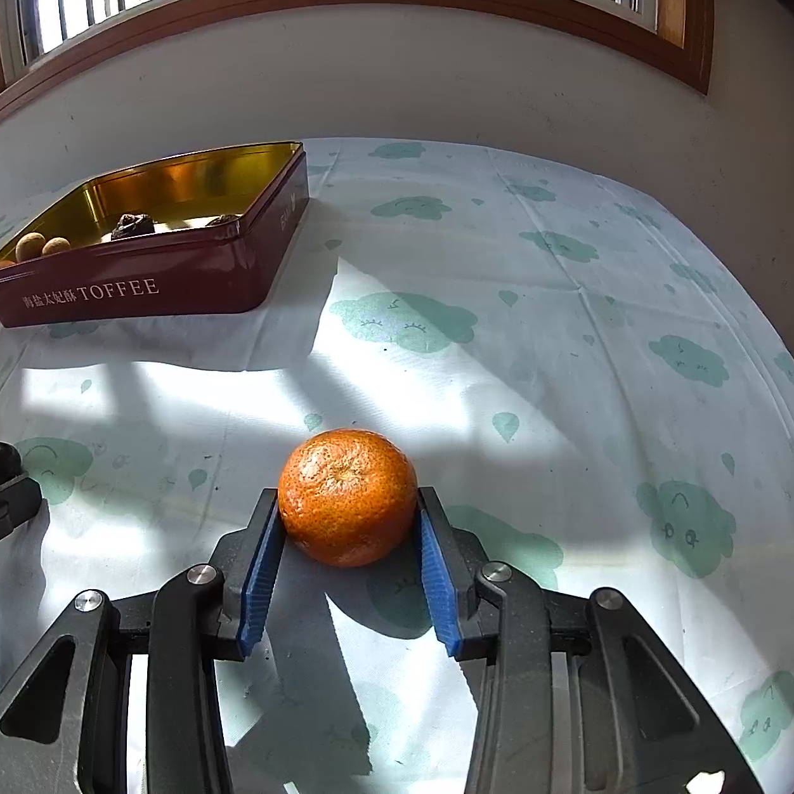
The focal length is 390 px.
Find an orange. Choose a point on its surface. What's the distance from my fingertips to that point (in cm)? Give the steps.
Where the fingertips would meet: pixel (350, 508), depth ~ 12.9 cm
Orange: pixel (347, 486), depth ~ 10.1 cm
Forward = object depth - fingertip depth = 10.1 - 12.9 = -2.8 cm
Right of the fingertips ~ -0.1 cm
Down from the fingertips ~ -1.4 cm
Total distance = sqrt(forward**2 + right**2 + down**2) = sqrt((-2.8)**2 + (-0.1)**2 + (-1.4)**2) = 3.1 cm
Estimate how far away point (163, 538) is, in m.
0.121
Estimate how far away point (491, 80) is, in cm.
41.1
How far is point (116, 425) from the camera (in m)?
0.154
